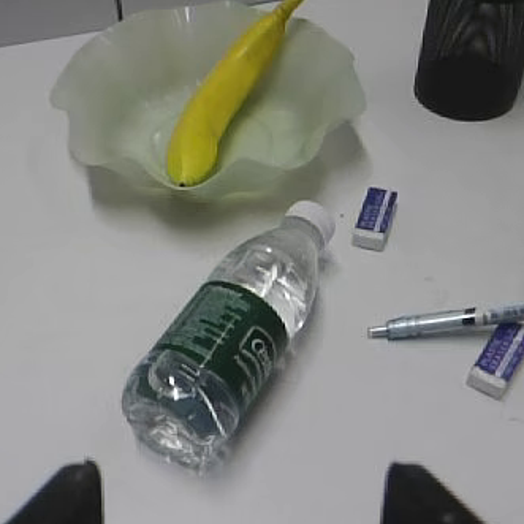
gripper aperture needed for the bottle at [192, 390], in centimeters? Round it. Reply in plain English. For the bottle at [192, 390], the width is 5 cm.
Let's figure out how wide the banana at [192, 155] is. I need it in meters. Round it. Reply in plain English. The banana at [192, 155] is approximately 0.03 m in width.
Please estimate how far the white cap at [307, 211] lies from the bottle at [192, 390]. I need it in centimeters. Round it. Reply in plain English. The 3D distance between the white cap at [307, 211] and the bottle at [192, 390] comes to 14 cm.
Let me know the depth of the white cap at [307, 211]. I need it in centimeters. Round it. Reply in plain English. The camera sees the white cap at [307, 211] at a depth of 45 cm.
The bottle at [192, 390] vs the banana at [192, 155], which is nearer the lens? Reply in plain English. Measured from the camera, the closer of the bottle at [192, 390] and the banana at [192, 155] is the bottle.
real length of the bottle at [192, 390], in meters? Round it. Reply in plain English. Physically, the bottle at [192, 390] is about 0.17 m in length.
